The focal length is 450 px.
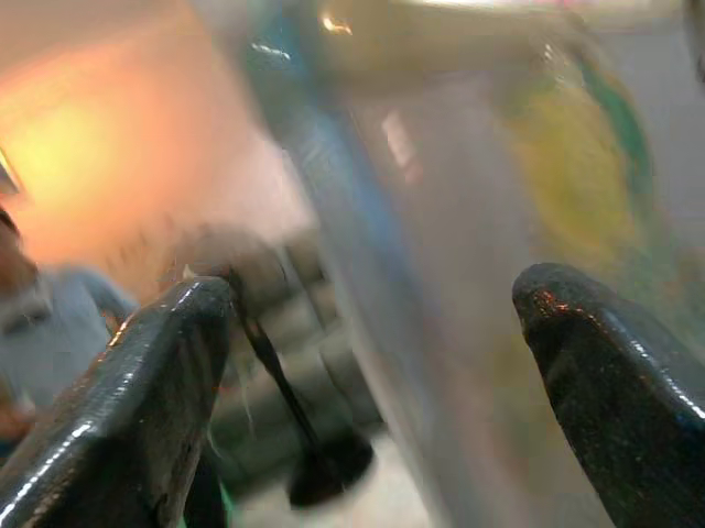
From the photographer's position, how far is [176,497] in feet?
0.235

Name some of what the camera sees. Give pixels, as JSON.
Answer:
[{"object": "blurred clear bottle", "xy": [441, 275]}]

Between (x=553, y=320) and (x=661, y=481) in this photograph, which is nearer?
(x=661, y=481)

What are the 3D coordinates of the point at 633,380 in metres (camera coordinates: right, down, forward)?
(0.039, 0.017, 0.062)

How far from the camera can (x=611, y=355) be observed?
67 millimetres

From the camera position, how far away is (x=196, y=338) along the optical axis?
0.079m

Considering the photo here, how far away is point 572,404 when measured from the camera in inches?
3.14

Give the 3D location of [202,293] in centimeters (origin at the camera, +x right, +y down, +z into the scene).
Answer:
(-2.9, 0.7, 8.6)

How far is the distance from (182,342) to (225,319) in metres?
0.021

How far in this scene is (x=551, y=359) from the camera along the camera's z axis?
8.7 centimetres

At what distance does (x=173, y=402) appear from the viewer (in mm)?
70

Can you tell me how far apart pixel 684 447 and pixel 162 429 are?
0.231 ft

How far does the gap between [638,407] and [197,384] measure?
7.0 centimetres

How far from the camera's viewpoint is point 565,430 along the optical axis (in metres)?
0.083

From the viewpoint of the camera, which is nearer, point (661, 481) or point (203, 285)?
point (661, 481)

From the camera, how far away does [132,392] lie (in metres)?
0.060

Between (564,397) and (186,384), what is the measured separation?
0.220 feet
